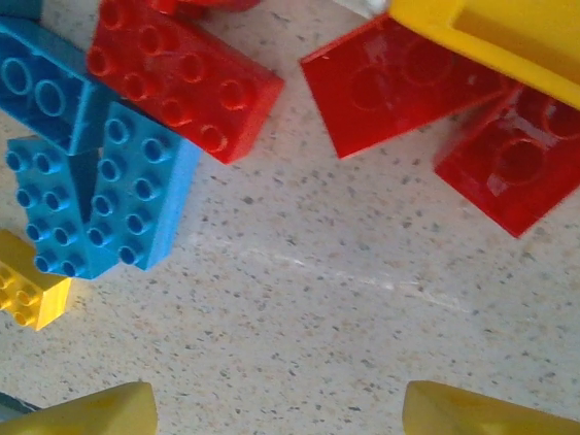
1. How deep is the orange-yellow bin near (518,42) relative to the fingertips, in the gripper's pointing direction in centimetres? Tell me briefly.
Roughly 3.1 cm.
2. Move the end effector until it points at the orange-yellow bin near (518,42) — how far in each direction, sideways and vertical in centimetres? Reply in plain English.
5.3 cm to the right and 7.5 cm up, then it's aligned.
